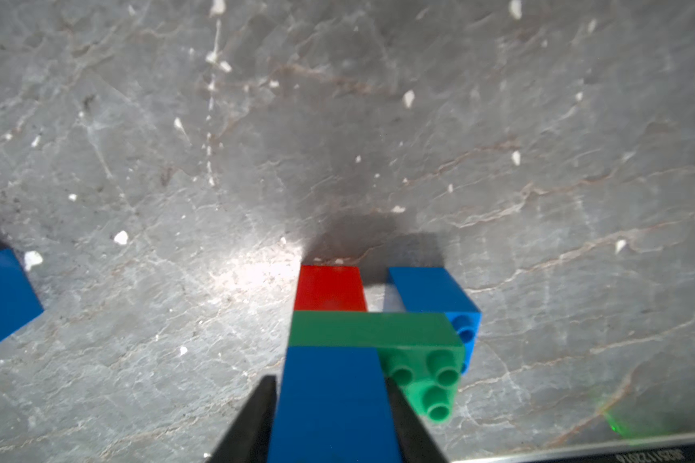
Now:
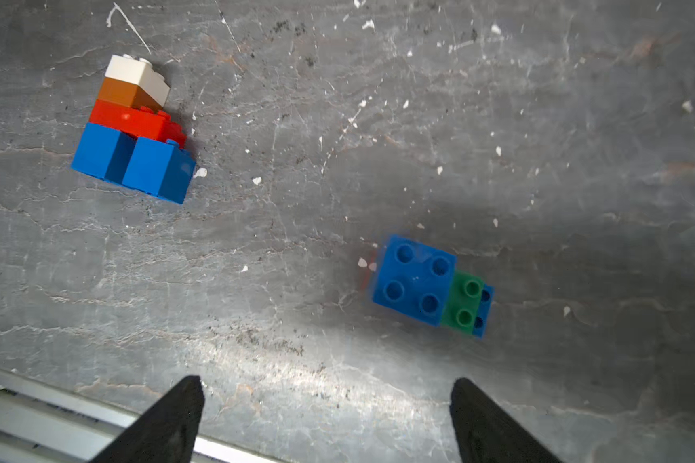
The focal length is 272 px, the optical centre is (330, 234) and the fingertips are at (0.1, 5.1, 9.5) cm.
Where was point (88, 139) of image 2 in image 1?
out of view
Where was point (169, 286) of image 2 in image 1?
[109, 398]
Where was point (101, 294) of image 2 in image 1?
[42, 430]
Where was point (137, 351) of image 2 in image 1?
[126, 456]
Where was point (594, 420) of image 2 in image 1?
[639, 345]
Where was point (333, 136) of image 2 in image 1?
[196, 108]
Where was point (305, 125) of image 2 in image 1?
[136, 106]
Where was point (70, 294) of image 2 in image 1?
[10, 441]
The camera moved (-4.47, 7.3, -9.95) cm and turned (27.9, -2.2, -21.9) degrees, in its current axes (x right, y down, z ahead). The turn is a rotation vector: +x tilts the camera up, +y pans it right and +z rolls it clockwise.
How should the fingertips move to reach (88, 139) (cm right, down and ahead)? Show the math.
Same point in image 1: out of view, so can't triangulate
Estimated depth ≈ 21.9 cm
Right of the camera ≈ -19.5 cm
Down from the camera ≈ -7.1 cm
Offset = (right, down, depth) - fingertips = (-19.5, -7.1, 21.9) - (0.1, 5.1, 9.5) = (-19.6, -12.2, 12.4) cm
Between the fingers? no
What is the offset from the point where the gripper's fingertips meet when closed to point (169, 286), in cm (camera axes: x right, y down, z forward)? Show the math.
Same point in image 1: (109, 398)
Lens distortion: small
Without the rotation = (109, 398) rotated by (-27.9, 2.2, 21.9) degrees = (-61, 489)
Disparity in x = -61 - 169 = -230 px
Pixels from centre = -61 - 330 = -391 px
Depth = (focal length * move right - pixels from centre * move ahead) / disparity = (272 * (-4.47) - (-391) * (-9.95)) / (-230) = (-1215.84 - 3890.45) / (-230) = -5106.29 / (-230) = 22.2 cm
Right of the camera ≈ -13.2 cm
Down from the camera ≈ 3.9 cm
Offset = (right, down, depth) - fingertips = (-13.2, 3.9, 22.2) - (0.1, 5.1, 9.5) = (-13.3, -1.2, 12.7) cm
Between the fingers? no
